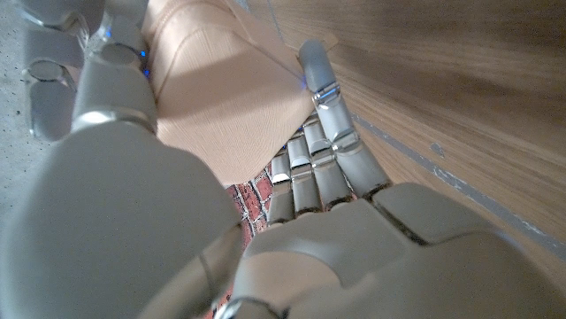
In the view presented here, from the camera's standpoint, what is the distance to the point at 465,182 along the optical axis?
0.669 ft

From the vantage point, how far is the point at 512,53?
0.399ft

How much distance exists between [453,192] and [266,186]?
1.865 ft

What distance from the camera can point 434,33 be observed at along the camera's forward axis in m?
0.156

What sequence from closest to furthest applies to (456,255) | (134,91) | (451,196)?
(456,255), (134,91), (451,196)

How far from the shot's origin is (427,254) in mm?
49

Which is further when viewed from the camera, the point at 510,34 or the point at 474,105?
the point at 474,105

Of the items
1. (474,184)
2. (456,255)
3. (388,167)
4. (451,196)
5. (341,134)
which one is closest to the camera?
(456,255)

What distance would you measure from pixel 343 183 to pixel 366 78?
8.62 inches

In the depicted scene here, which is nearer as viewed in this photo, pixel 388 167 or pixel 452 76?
pixel 452 76

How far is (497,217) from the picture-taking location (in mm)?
192

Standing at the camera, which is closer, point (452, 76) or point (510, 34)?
point (510, 34)

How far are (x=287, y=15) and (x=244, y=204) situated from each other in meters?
0.560

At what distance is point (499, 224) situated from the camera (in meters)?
0.195

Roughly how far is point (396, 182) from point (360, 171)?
0.296 metres

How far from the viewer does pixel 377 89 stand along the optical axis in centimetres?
25.7

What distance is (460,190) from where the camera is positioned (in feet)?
0.712

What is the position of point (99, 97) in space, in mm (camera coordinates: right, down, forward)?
(-58, -20, 64)

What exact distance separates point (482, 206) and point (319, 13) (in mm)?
295

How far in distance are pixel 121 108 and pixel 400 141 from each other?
301mm

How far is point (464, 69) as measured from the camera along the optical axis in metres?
0.151

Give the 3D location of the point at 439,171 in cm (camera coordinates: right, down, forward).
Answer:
(18.9, 0.7, 23.1)

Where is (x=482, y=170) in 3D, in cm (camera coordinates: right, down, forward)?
(18.7, 0.5, 18.0)
